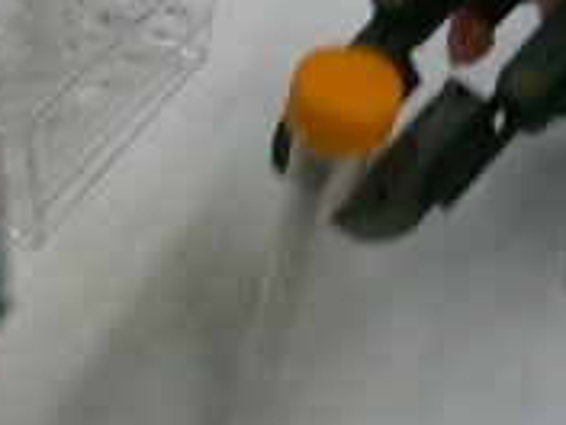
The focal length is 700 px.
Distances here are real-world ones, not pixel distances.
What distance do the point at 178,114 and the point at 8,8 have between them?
4.08 inches

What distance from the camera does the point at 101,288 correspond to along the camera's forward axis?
278 millimetres

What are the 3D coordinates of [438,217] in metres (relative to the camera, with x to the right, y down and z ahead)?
(0.071, 0.002, 0.333)

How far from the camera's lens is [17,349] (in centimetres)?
25.5

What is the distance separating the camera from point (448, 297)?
30.3cm

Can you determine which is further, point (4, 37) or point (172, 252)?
point (172, 252)

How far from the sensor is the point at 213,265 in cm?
29.4

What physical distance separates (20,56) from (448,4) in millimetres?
163

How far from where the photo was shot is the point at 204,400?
255 millimetres

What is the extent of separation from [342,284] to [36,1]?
0.563ft

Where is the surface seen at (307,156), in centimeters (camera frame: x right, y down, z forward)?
(0.5, -1.2, 14.1)

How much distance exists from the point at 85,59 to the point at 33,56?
0.064 feet

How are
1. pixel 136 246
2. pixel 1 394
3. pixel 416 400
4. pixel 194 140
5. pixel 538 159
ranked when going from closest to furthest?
pixel 1 394
pixel 416 400
pixel 136 246
pixel 194 140
pixel 538 159

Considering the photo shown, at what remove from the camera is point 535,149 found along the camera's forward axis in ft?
1.23

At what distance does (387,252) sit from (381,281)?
0.02 meters

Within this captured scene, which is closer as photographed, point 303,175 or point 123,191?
point 303,175

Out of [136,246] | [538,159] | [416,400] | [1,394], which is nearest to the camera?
[1,394]

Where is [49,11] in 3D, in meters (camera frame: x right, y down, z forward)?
(-0.097, -0.083, 0.276)

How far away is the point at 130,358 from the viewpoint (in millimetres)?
261

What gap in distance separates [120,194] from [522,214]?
0.619ft

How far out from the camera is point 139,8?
11.44 inches

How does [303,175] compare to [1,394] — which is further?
[1,394]

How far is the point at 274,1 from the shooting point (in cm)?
43.3
